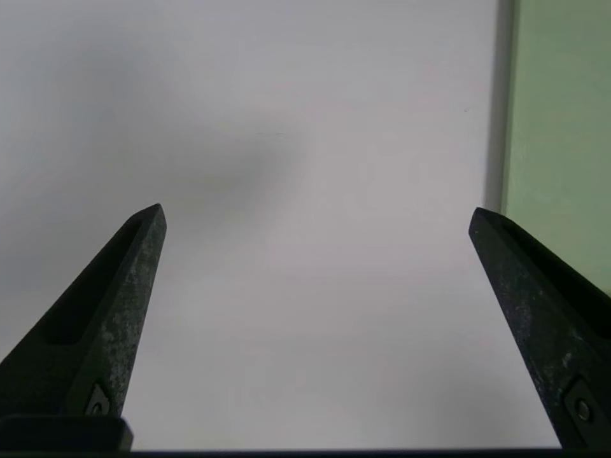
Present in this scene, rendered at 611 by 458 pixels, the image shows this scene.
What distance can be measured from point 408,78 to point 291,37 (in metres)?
0.08

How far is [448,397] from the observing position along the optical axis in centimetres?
27.1

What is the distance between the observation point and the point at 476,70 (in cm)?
27.3

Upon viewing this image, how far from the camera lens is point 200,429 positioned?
0.894 ft

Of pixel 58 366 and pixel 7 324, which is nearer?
pixel 58 366

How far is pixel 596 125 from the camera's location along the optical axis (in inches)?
10.63

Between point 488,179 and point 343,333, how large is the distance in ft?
0.45

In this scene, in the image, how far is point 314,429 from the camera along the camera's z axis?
27.2 cm

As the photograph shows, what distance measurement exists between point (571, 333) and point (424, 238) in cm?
19.3

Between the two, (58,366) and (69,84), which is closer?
(58,366)

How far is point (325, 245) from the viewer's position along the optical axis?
0.896ft

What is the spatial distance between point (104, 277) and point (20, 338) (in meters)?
0.25

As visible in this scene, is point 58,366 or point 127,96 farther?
point 127,96

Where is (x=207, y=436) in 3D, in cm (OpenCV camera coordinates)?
(-6.7, 14.0, 27.2)

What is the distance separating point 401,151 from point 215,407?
211 millimetres

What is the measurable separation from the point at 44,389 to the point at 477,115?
0.915 feet

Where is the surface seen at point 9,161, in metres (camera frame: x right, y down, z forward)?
(-0.209, -0.048, 0.277)

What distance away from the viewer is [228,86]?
27.5 cm

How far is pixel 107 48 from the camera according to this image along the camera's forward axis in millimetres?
277

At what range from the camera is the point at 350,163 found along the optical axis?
0.27m

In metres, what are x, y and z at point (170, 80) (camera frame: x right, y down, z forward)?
(-0.093, -0.102, 0.276)
